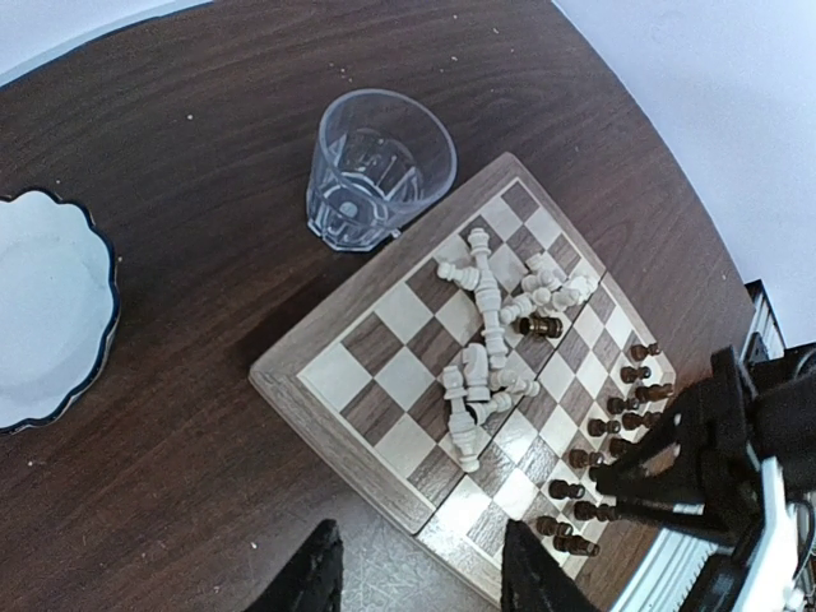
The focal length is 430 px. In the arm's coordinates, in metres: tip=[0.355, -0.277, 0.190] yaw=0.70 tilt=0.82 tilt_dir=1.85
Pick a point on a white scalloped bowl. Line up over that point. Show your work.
White scalloped bowl: pixel (58, 268)
Where the gripper would land: (308, 483)
Error right in the picture ≈ -0.179 m
Error up in the picture ≈ 0.113 m
Picture right, in the arm's axes = (cos(yaw), sin(yaw)) = (cos(0.70), sin(0.70)) = (0.765, 0.644)
Picture up, in the arm's axes = (-sin(yaw), cos(yaw)) = (-0.644, 0.765)
Move = error right × picture right + error up × picture up = -0.179 × (0.765, 0.644) + 0.113 × (-0.644, 0.765) = (-0.210, -0.029) m
Goal = tip + move = (0.355, -0.277) + (-0.210, -0.029) = (0.145, -0.306) m
Length of the move = √((-0.210)² + (-0.029)²) = 0.212 m
Lined up before the move (within 0.02 m)? 0.212 ≥ 0.02, so no
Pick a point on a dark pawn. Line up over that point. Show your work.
Dark pawn: pixel (562, 490)
Where the gripper would land: (308, 483)
Error right in the picture ≈ 0.176 m
Error up in the picture ≈ -0.010 m
Picture right, in the arm's axes = (cos(yaw), sin(yaw)) = (cos(0.70), sin(0.70)) = (0.765, 0.644)
Picture up, in the arm's axes = (-sin(yaw), cos(yaw)) = (-0.644, 0.765)
Move = error right × picture right + error up × picture up = 0.176 × (0.765, 0.644) + (-0.010) × (-0.644, 0.765) = (0.141, 0.106) m
Goal = tip + move = (0.355, -0.277) + (0.141, 0.106) = (0.496, -0.171) m
Length of the move = √(0.141² + 0.106²) = 0.176 m
Lined up before the move (within 0.02 m)? 0.176 ≥ 0.02, so no
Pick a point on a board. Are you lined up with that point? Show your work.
Board: pixel (349, 376)
Where the gripper would land: (308, 483)
Error right in the picture ≈ 0.018 m
Error up in the picture ≈ 0.067 m
Picture right, in the arm's axes = (cos(yaw), sin(yaw)) = (cos(0.70), sin(0.70)) = (0.765, 0.644)
Picture up, in the arm's axes = (-sin(yaw), cos(yaw)) = (-0.644, 0.765)
Move = error right × picture right + error up × picture up = 0.018 × (0.765, 0.644) + 0.067 × (-0.644, 0.765) = (-0.029, 0.063) m
Goal = tip + move = (0.355, -0.277) + (-0.029, 0.063) = (0.326, -0.214) m
Length of the move = √((-0.029)² + 0.063²) = 0.069 m
Lined up (within 0.02 m)? 0.069 ≥ 0.02, so no
